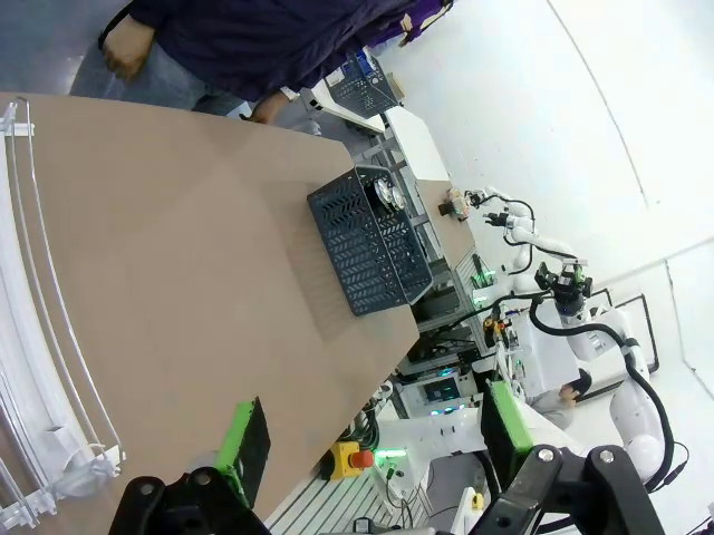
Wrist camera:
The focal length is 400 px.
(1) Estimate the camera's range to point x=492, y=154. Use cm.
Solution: 389.9 centimeters
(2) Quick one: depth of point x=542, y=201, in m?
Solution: 3.760 meters
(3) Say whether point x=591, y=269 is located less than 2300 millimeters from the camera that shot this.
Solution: no
